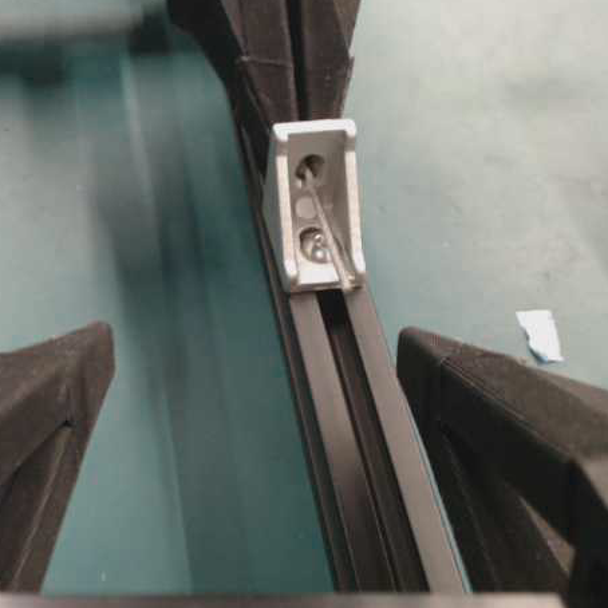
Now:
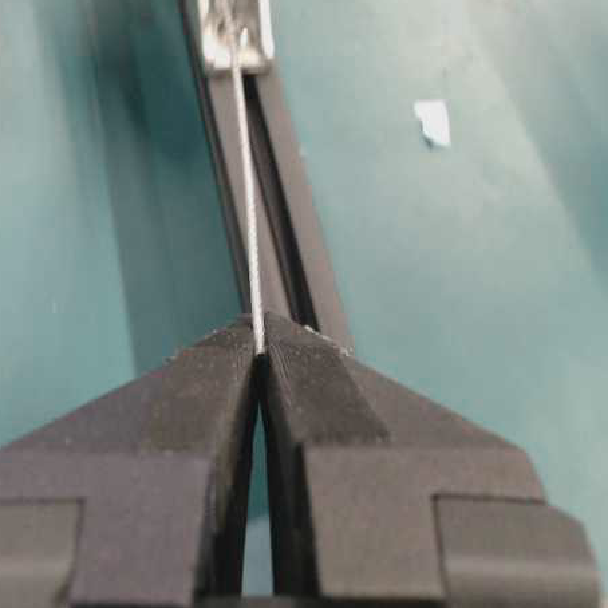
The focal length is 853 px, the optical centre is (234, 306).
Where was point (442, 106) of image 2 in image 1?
[549, 316]
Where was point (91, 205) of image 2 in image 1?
[150, 437]
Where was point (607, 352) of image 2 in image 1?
out of view
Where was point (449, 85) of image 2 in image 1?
[553, 288]
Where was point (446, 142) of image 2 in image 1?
[557, 357]
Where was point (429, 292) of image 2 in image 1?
hidden
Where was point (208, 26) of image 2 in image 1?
[289, 234]
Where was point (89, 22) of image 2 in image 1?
[149, 223]
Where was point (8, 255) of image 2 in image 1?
hidden
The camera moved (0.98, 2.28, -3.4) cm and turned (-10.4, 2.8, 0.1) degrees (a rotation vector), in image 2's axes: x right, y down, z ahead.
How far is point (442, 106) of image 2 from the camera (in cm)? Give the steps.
Match in image 1: (549, 316)
Lens distortion: small
With the camera's turn undone = (549, 316) rotated by (10.4, -2.8, -0.1) degrees = (506, 160)
Parallax in x = 506 - 442 = 64 px
Pixels from centre = 506 - 234 = 272 px
Depth = (focal length * move right - pixels from centre * move ahead) / parallax = (853 * 0.98 - 272 * (-3.4)) / 64 = (835.94 - (-924.8)) / 64 = 1760.74 / 64 = 27.5 cm
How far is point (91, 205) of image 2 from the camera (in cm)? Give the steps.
Match in image 1: (150, 437)
Lens distortion: small
With the camera's turn undone = (150, 437) rotated by (10.4, -2.8, -0.1) degrees = (109, 282)
Parallax in y = 282 - 205 = 77 px
Pixels from centre = 282 - 306 = -24 px
Depth = (focal length * move down - pixels from centre * move ahead) / parallax = (853 * 2.28 - (-24) * (-3.4)) / 77 = (1944.84 - 81.6) / 77 = 1863.24 / 77 = 24.2 cm
